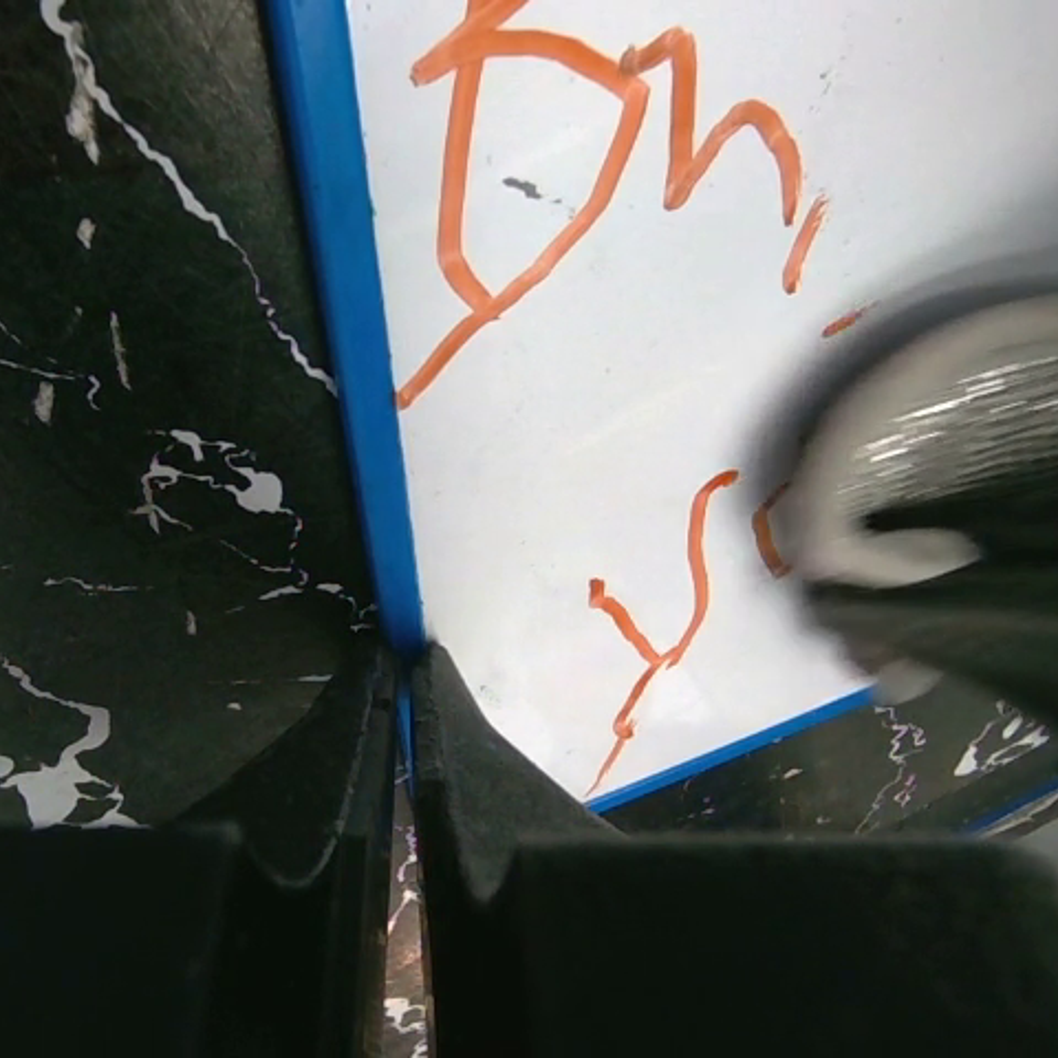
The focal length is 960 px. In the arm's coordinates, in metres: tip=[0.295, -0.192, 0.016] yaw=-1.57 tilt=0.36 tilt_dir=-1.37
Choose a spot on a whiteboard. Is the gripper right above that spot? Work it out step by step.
Whiteboard: pixel (1032, 144)
Where the gripper would land: (399, 651)
Offset right in the picture ≈ 0.084 m
Offset up in the picture ≈ 0.069 m
Picture right, in the arm's axes = (cos(yaw), sin(yaw)) = (cos(-1.57), sin(-1.57)) = (0.001, -1.000)
Picture up, in the arm's axes = (-sin(yaw), cos(yaw)) = (1.000, 0.001)
Move = offset right · picture right + offset up · picture up = 0.084 · (0.001, -1.000) + 0.069 · (1.000, 0.001) = (0.069, -0.084) m
Goal = tip + move = (0.295, -0.192) + (0.069, -0.084) = (0.364, -0.276) m
Length of the move = √(0.069² + (-0.084)²) = 0.109 m
Lined up (within 0.02 m)? 0.109 ≥ 0.02, so no
